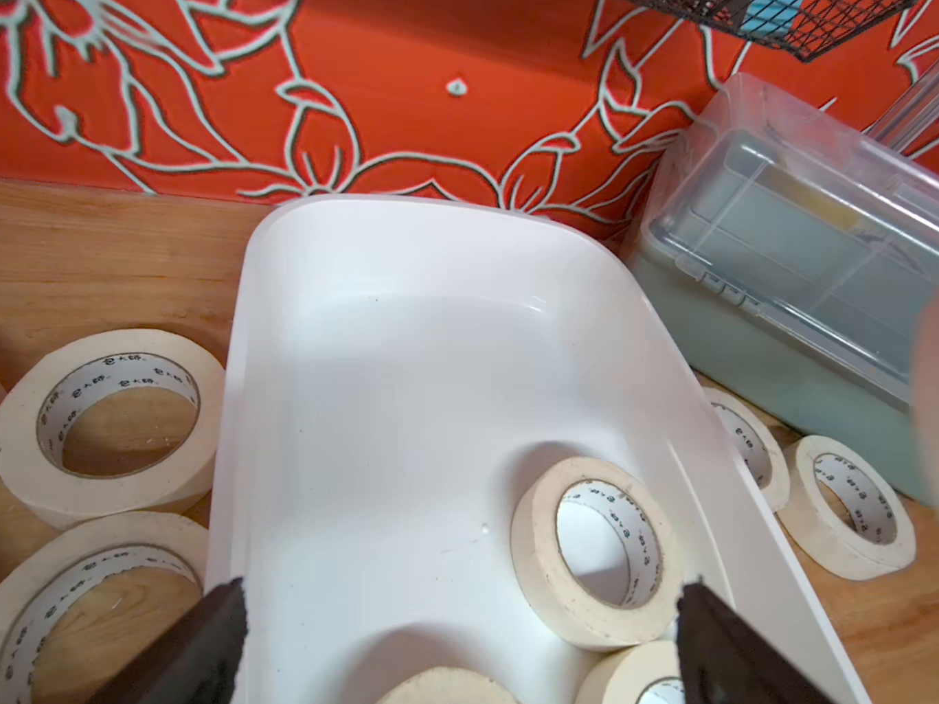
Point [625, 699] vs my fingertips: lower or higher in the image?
Lower.
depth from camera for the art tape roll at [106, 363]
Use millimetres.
292 millimetres.
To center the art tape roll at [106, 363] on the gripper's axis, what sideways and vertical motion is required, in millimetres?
220 millimetres left, then 54 millimetres down.
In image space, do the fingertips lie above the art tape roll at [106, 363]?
No.
